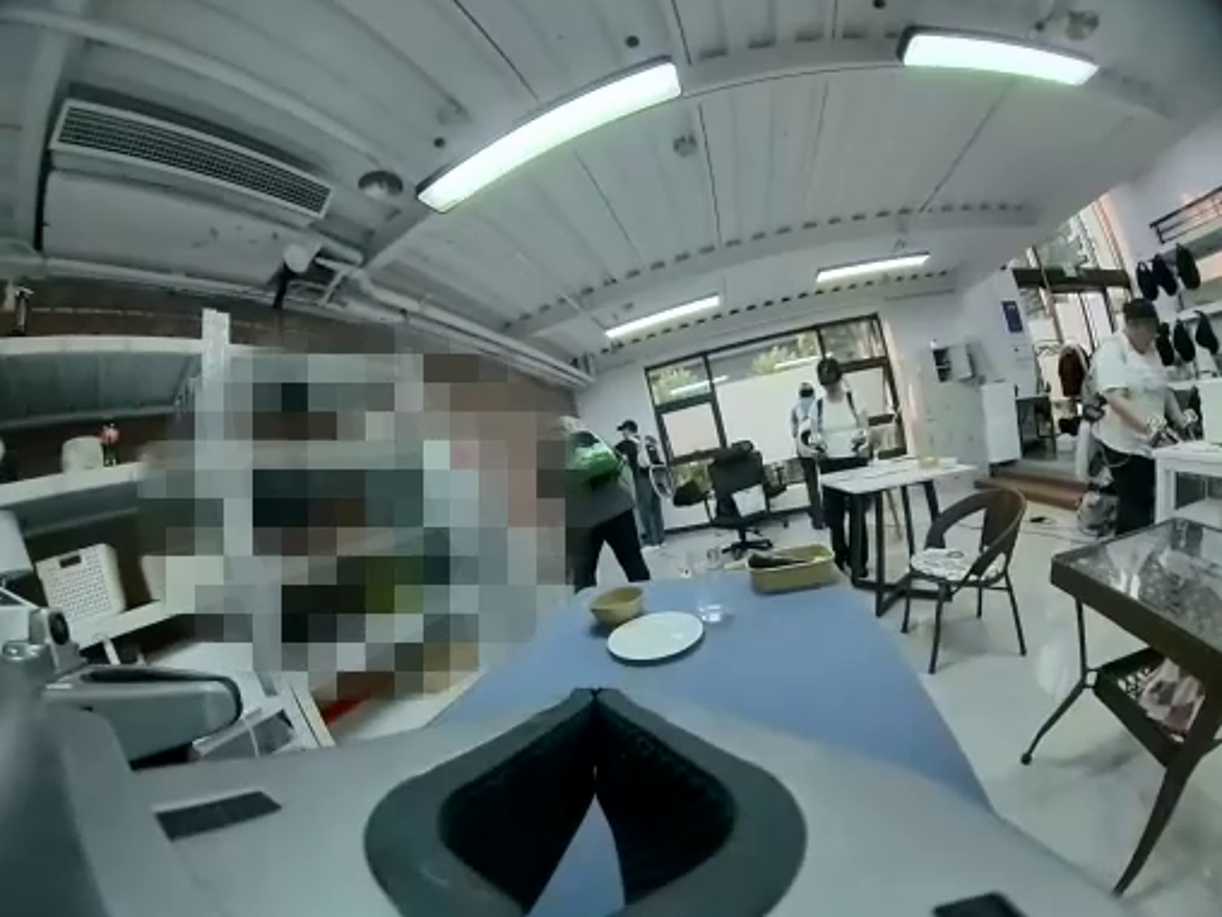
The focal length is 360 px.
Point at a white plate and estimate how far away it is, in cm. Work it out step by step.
Location: (655, 636)
Edges: (610, 646), (704, 627)
Size in the image = sqrt((704 - 610)^2 + (646 - 627)^2) = 96 px
True size: about 15.7 cm
Distance from the camera = focal length * true size / size in the image = 360 * 15.7 / 96 = 58.9 cm
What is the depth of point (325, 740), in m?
1.064
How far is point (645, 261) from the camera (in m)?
2.912
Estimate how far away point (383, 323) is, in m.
2.133
